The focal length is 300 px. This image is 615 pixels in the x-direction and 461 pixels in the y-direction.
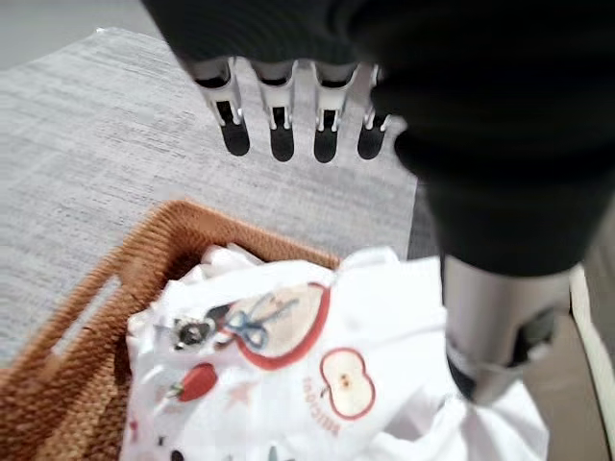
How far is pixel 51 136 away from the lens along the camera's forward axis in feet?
2.032

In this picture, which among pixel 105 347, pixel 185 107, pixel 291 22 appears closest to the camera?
pixel 291 22

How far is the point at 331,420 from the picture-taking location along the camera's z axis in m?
0.220

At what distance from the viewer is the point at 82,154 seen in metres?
0.607

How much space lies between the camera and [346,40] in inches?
2.58

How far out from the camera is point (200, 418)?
0.234 metres

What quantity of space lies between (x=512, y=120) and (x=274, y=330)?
0.242m

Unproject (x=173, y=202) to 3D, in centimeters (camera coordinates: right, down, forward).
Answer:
(-16.3, -5.3, 34.6)

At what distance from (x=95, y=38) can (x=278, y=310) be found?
1.053m

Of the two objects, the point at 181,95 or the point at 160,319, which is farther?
the point at 181,95

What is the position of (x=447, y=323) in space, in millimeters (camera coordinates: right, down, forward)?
(44, 25, 98)

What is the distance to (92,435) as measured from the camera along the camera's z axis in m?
0.296

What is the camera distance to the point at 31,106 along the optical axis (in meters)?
0.668

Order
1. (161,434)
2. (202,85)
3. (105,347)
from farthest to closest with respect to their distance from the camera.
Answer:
(105,347) > (161,434) > (202,85)

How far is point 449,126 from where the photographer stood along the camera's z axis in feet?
0.199

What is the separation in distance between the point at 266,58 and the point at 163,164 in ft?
2.069

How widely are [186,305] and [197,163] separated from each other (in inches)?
16.85

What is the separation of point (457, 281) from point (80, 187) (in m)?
0.681

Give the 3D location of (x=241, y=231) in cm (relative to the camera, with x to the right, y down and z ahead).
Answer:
(-8.4, -1.8, 34.5)

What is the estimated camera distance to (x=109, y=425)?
0.305 m

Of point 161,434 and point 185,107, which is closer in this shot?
point 161,434

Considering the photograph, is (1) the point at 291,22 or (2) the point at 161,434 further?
(2) the point at 161,434
